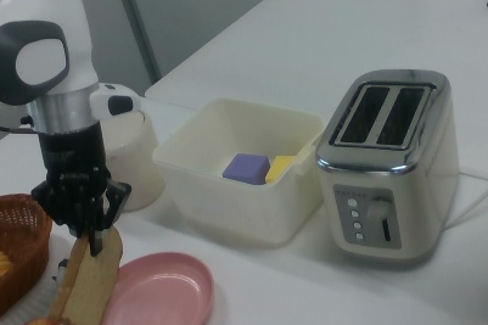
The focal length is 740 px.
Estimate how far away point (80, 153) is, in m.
0.892
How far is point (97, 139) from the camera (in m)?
0.912
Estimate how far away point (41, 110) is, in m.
0.865
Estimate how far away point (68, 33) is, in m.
0.844
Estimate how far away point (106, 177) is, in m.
0.929
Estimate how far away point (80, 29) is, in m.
0.859
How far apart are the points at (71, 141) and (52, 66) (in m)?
0.116
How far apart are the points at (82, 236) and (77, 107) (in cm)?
18.9
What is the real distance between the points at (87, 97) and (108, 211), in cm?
15.0
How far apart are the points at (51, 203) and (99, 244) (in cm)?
8.0
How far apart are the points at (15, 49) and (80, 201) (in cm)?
24.2
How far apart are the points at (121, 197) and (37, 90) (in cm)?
18.8
